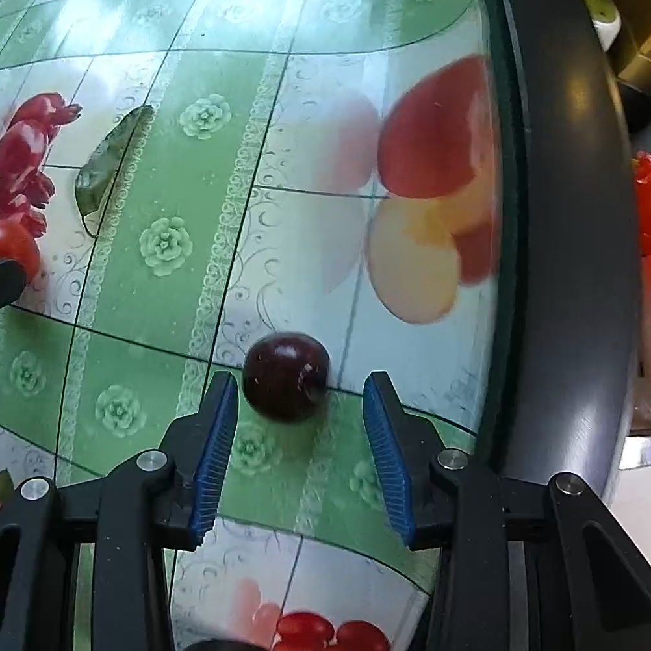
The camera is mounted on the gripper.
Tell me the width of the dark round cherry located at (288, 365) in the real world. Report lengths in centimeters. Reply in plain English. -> A gripper closing on the dark round cherry located at (288, 365) needs an opening of about 2.5 cm.
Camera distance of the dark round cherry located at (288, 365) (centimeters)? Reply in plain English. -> The dark round cherry located at (288, 365) is at a depth of 11.3 cm.
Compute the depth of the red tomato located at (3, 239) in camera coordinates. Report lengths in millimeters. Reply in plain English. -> The red tomato located at (3, 239) has a depth from the camera of 135 mm.
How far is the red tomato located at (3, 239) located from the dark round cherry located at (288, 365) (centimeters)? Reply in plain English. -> A straight line from the red tomato located at (3, 239) to the dark round cherry located at (288, 365) would be 12.9 cm long.
